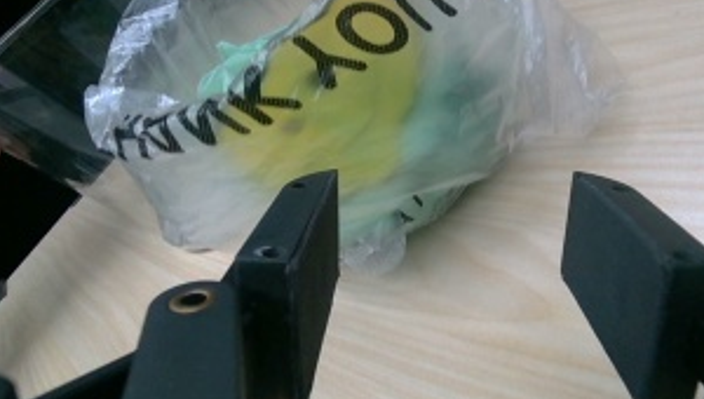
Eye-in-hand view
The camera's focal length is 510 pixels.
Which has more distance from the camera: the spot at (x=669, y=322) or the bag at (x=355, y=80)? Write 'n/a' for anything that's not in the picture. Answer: bag at (x=355, y=80)
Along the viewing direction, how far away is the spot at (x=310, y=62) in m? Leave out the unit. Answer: 0.151
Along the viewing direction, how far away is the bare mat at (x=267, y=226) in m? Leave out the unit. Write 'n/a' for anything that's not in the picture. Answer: n/a
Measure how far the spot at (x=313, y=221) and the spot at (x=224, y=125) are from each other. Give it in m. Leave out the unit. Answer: 0.084
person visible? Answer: No
